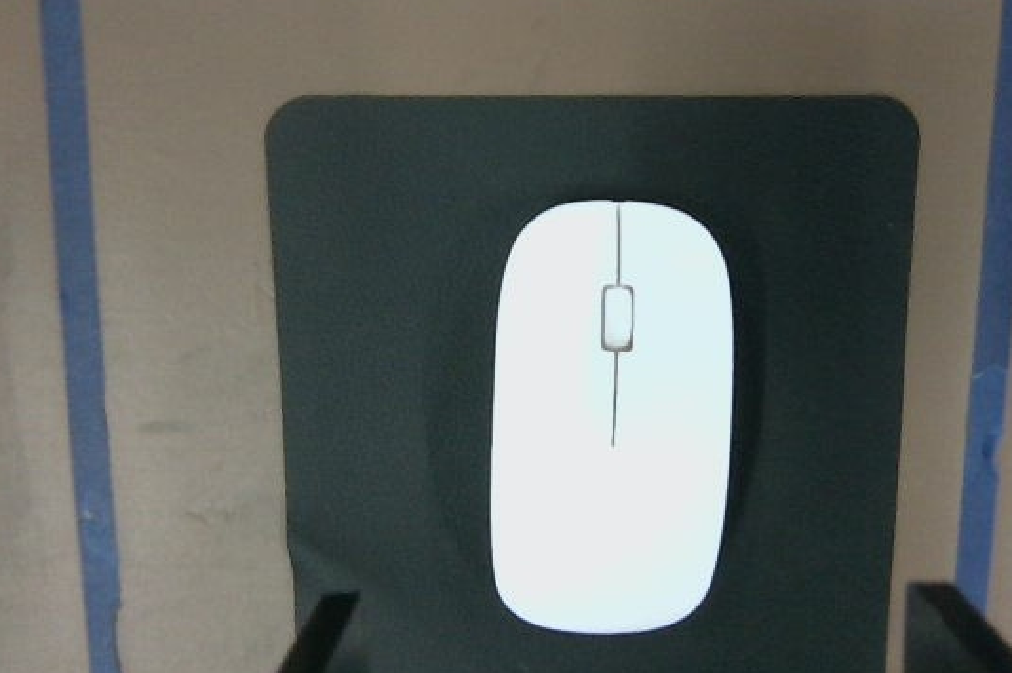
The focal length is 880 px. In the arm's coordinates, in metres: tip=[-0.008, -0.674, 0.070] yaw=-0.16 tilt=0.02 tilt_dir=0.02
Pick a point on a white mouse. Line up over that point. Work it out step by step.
White mouse: pixel (613, 411)
Where the gripper would land: (610, 501)
Gap right in the image ≈ 0.000 m
Gap up in the image ≈ 0.023 m
Image right, in the arm's axes = (cos(yaw), sin(yaw)) = (cos(-0.16), sin(-0.16)) = (0.987, -0.159)
Image up, in the arm's axes = (-sin(yaw), cos(yaw)) = (0.159, 0.987)
Move = gap right × image right + gap up × image up = 0.000 × (0.987, -0.159) + 0.023 × (0.159, 0.987) = (0.004, 0.023) m
Target = tip + move = (-0.008, -0.674) + (0.004, 0.023) = (-0.004, -0.651) m
Distance to move = √(0.004² + 0.023²) = 0.023 m
Lined up before moving (within 0.02 m)? 0.023 ≥ 0.02, so no
